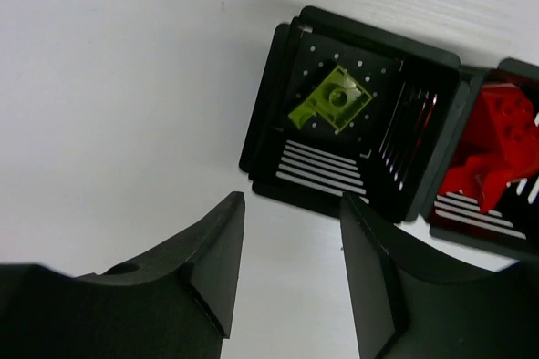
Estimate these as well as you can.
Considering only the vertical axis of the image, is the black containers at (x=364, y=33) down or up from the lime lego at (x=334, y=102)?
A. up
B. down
A. up
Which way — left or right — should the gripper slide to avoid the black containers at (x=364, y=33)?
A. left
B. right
A. left
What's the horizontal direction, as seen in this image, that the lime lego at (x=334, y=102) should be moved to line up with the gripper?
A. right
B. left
B. left
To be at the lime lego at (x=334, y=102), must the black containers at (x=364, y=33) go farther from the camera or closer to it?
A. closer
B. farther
B. farther
